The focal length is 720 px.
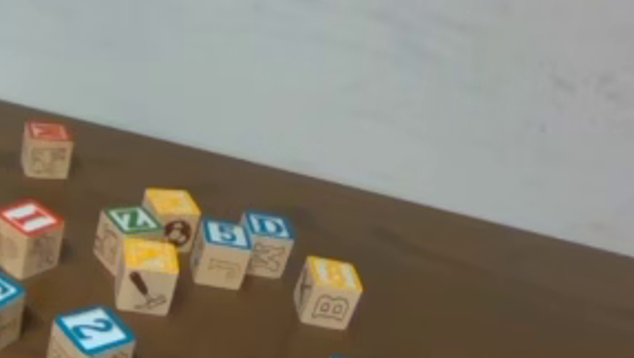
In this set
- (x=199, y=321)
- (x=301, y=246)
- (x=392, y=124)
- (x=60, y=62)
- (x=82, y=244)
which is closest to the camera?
(x=199, y=321)

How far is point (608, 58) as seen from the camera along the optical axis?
637 mm

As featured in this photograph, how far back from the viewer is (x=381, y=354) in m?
0.440

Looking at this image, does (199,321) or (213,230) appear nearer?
(199,321)

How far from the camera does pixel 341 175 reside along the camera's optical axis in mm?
652

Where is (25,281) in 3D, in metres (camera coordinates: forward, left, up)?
(0.381, 0.164, -0.057)

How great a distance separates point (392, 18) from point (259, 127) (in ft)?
0.445

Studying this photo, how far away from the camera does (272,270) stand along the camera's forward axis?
0.469 meters

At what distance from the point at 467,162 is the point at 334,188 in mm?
116

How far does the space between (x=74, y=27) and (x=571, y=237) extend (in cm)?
47.8

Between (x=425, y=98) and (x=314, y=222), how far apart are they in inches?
5.80

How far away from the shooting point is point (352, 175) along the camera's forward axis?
0.653 metres

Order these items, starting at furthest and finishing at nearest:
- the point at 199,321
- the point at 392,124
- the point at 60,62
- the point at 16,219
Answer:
the point at 392,124, the point at 60,62, the point at 199,321, the point at 16,219

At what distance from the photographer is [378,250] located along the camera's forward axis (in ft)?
1.841

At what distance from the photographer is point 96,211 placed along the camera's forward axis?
474 mm

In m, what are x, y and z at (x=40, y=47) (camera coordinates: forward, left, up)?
(0.573, 0.228, 0.110)

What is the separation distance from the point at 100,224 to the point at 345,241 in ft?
0.669

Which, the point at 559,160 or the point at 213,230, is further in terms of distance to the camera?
the point at 559,160

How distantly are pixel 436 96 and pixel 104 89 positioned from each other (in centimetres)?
27.6

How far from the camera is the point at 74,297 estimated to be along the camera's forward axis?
0.385 metres

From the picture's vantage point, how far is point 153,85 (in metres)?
0.597

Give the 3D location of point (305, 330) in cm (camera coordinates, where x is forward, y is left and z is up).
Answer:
(43.4, 0.7, -9.1)

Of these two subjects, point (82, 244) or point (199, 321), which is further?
point (82, 244)
